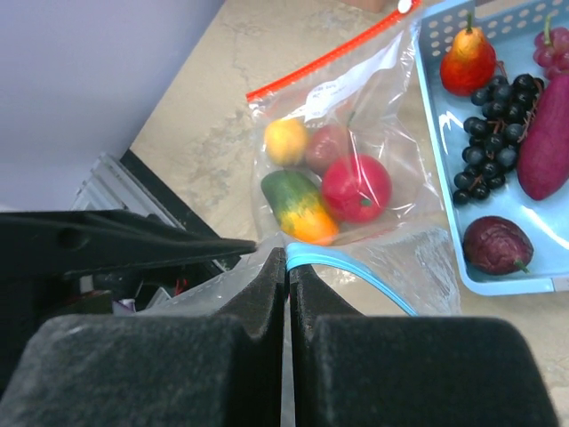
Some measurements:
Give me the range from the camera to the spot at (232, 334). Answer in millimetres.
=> approximately 35 millimetres
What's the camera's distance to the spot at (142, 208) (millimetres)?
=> approximately 603 millimetres
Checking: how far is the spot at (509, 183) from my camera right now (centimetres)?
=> approximately 36.9 centimetres
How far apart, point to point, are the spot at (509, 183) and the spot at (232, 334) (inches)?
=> approximately 16.3 inches
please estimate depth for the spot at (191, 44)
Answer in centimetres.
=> approximately 66.4 centimetres
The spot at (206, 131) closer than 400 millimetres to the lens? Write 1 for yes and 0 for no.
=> 0
